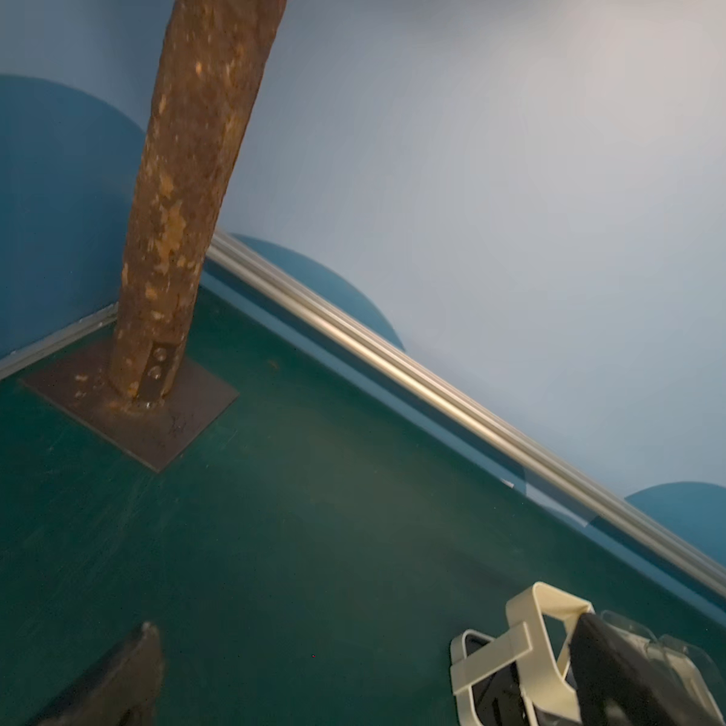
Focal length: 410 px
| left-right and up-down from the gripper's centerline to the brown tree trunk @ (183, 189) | left: 11.5 cm / up: 8.0 cm |
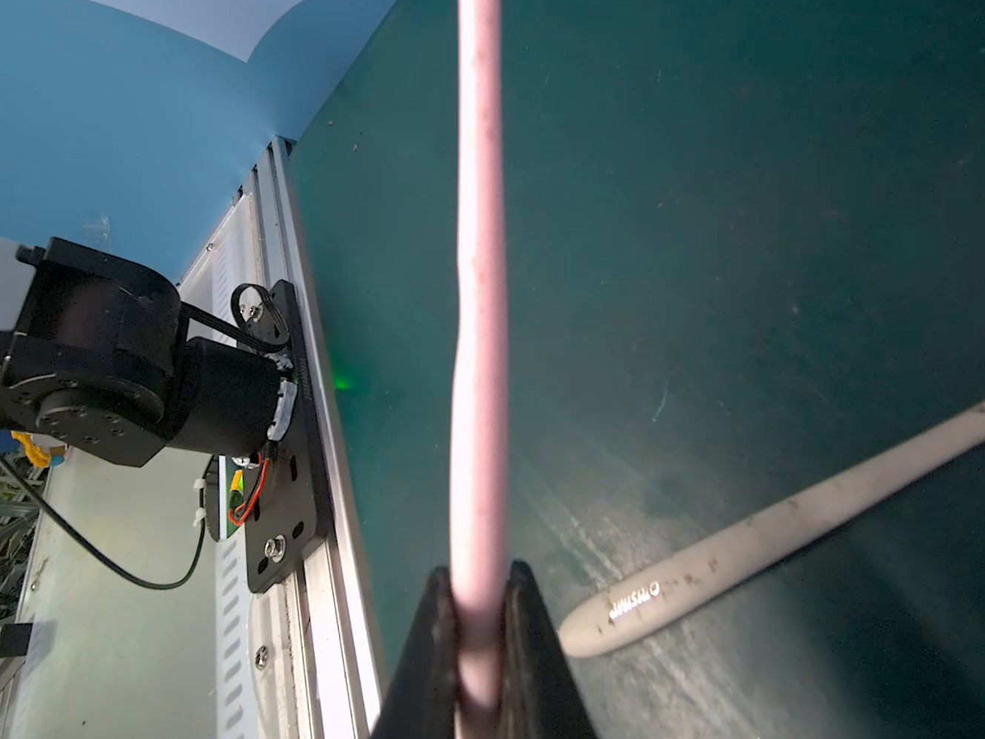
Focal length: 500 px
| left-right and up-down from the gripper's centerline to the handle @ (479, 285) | right: 0.1 cm / up: 5.7 cm |
